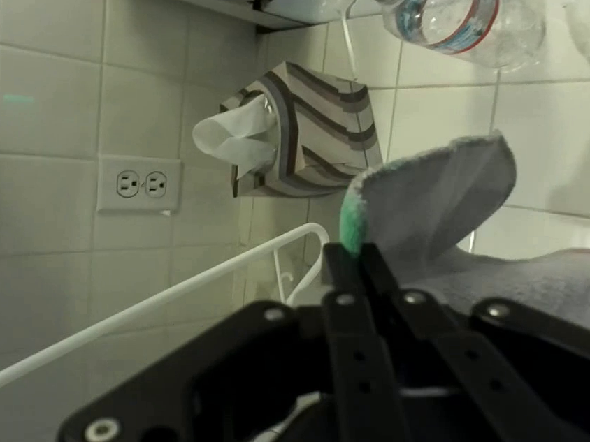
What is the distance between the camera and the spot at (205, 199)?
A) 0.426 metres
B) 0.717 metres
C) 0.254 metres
B
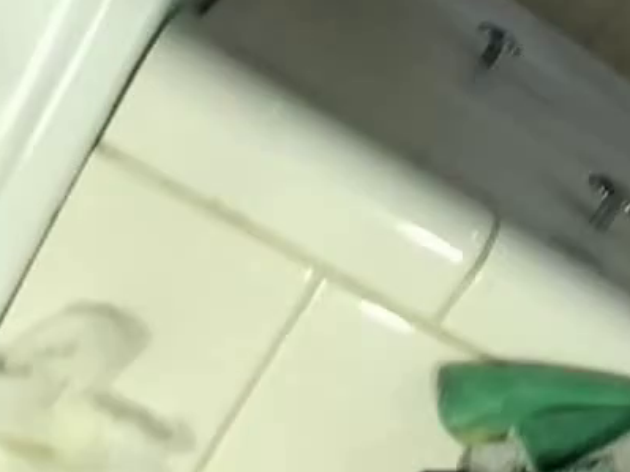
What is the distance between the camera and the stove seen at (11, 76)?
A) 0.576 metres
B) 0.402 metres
B
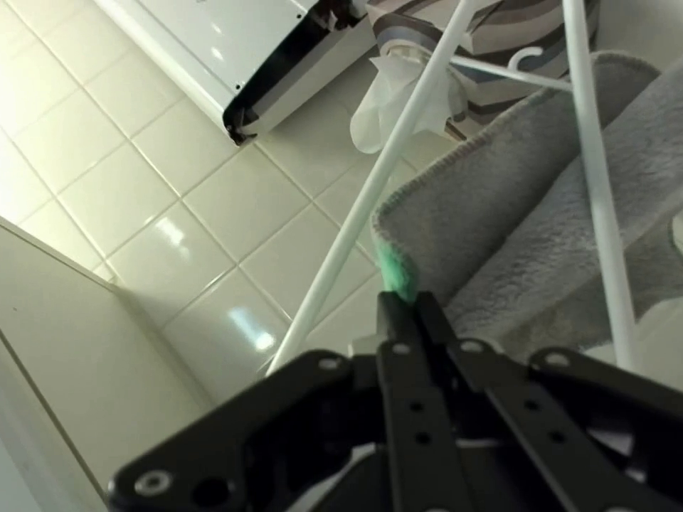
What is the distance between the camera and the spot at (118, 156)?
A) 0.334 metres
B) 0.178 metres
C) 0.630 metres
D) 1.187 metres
C
